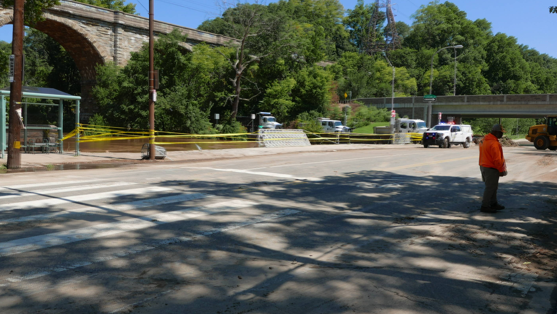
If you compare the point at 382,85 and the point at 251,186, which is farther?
the point at 382,85

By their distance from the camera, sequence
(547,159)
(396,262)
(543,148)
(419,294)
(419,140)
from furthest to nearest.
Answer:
1. (419,140)
2. (543,148)
3. (547,159)
4. (396,262)
5. (419,294)

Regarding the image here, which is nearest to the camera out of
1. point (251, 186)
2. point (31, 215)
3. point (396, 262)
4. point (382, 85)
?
point (396, 262)

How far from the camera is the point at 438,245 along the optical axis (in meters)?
6.87

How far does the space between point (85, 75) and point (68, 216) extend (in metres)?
45.1

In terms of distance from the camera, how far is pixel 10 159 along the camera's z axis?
51.6ft

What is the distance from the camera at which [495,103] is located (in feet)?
186

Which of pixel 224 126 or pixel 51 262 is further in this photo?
pixel 224 126

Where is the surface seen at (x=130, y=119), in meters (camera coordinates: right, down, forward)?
(-12.89, -3.31, 42.25)

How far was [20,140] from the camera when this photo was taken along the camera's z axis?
1759cm

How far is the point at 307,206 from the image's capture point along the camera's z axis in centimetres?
968

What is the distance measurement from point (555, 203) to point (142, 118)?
3578 centimetres

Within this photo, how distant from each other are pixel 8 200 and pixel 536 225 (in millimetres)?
10027

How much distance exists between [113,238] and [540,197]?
10.2m

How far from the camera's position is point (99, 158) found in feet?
66.7

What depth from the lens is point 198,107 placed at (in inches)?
1698

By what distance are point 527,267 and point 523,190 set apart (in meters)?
7.77

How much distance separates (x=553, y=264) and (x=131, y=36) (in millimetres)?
47974

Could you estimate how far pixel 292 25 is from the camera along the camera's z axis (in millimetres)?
51940

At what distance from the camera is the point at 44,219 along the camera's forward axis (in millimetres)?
7857

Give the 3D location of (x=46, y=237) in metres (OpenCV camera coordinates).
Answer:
(-3.22, 1.12, 6.76)

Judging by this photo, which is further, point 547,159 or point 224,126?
point 224,126

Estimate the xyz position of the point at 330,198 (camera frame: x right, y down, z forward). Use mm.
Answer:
(1182, 933, 10720)
